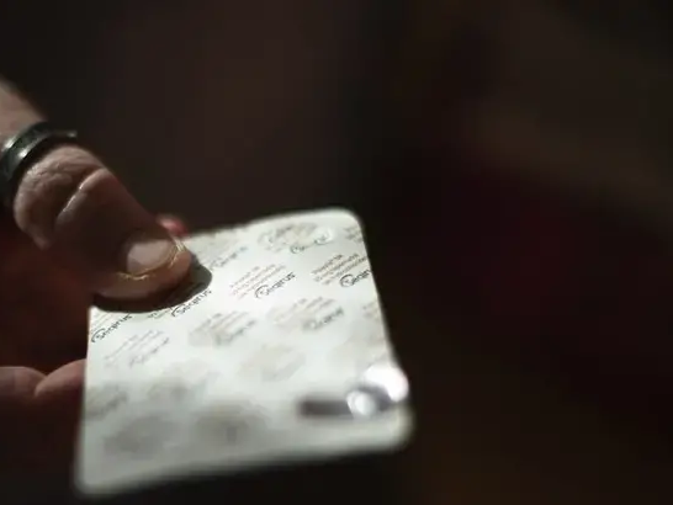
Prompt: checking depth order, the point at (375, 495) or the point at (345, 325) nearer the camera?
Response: the point at (345, 325)

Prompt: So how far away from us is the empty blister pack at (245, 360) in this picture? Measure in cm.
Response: approx. 29.7 cm

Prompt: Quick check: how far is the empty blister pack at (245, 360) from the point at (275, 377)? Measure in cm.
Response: approx. 0.8 cm

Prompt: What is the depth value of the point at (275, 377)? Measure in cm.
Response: approx. 29.2 cm

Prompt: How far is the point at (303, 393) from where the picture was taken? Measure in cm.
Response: approx. 28.7 cm

